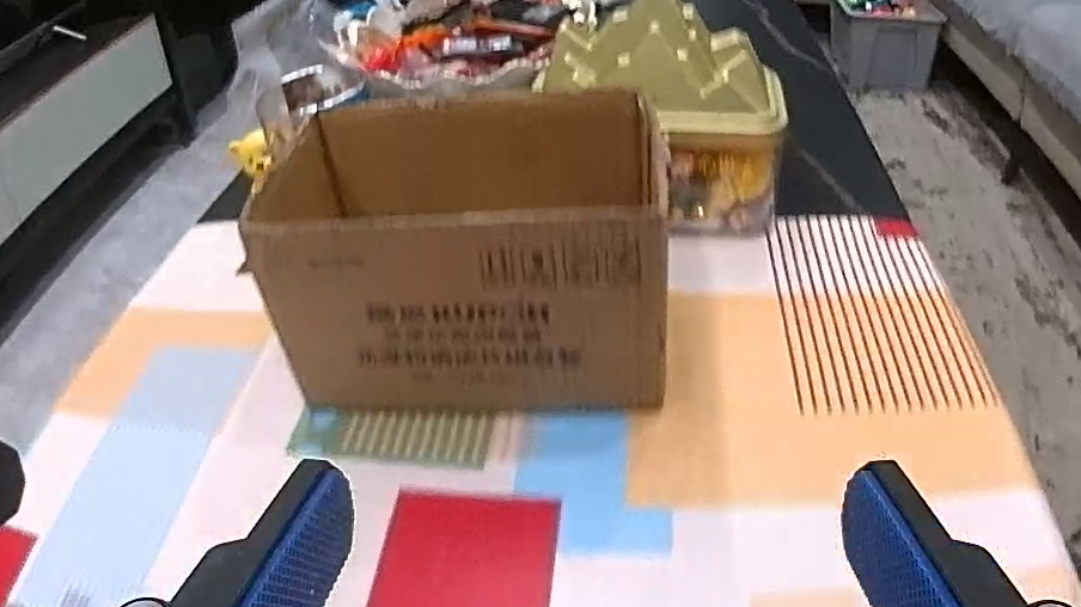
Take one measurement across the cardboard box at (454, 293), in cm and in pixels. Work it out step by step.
Physical span ~ 20.4 cm
Edge pixels: (451, 101), (457, 409)
Span in the image = sqrt((457 - 451)**2 + (409 - 101)**2) = 308 px
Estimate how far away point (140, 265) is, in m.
1.350
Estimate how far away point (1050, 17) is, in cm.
111.0
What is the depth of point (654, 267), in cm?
37.7
